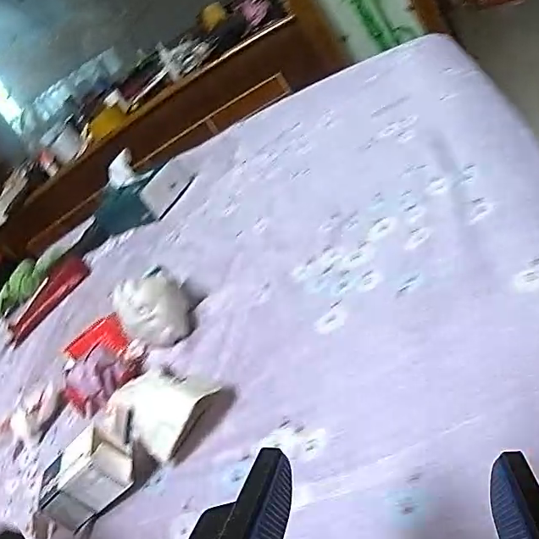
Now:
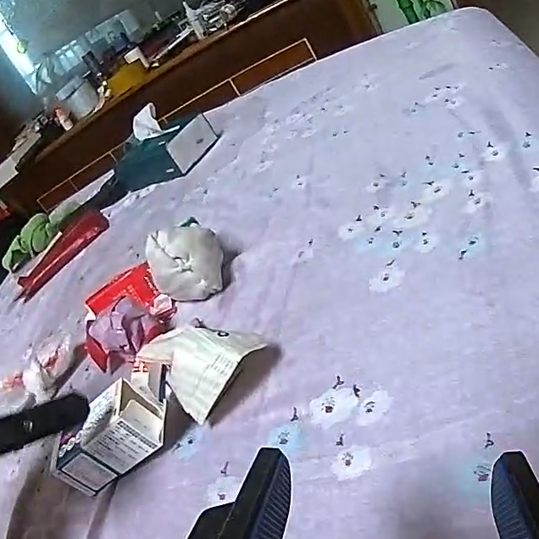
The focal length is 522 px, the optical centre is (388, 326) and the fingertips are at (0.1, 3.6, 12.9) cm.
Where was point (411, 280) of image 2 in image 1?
[354, 320]
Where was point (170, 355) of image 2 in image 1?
[135, 401]
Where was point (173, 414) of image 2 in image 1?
[140, 456]
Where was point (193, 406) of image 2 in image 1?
[156, 448]
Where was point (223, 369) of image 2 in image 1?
[180, 412]
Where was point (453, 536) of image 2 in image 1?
out of view
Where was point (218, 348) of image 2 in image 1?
[176, 393]
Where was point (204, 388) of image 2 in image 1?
[164, 431]
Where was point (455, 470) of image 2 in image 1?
[384, 503]
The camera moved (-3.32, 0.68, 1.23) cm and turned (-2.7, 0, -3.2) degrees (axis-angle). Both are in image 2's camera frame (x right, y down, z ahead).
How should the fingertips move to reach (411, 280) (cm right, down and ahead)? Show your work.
In image 1: (354, 320)
Lens distortion: small
Corrected for the turn = (354, 320) rotated by (2.7, 0, 3.2) degrees = (355, 293)
Parallax in x = 355 − 411 = -56 px
Pixels from centre = 355 − 388 = -33 px
Depth = (focal length × move right − pixels from centre × move ahead) / parallax = (522 × (-3.32) − (-33) × 1.23) / (-56) = (-1733.04 − (-40.59)) / (-56) = -1692.45 / (-56) = 30.2 cm
Right of the camera = (x − centre x) × depth / focal length = (411 − 388) × 30.2 / 522 = 1.3 cm
Down from the camera = (y − centre y) × depth / focal length = (280 − 326) × 30.2 / 522 = -2.7 cm
Offset = (right, down, depth) − fingertips = (1.3, -2.7, 30.2) − (0.1, 3.6, 12.9) = (1.2, -6.3, 17.3) cm
Between the fingers? no
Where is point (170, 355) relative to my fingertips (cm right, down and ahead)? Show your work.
In image 1: (135, 401)
Lens distortion: too large to triangulate
Depth ≈ 27.5 cm
Right of the camera ≈ -12.3 cm
Down from the camera ≈ 1.6 cm
Offset = (right, down, depth) − fingertips = (-12.3, 1.6, 27.5) − (0.1, 3.6, 12.9) = (-12.4, -2.0, 14.6) cm
Between the fingers? no
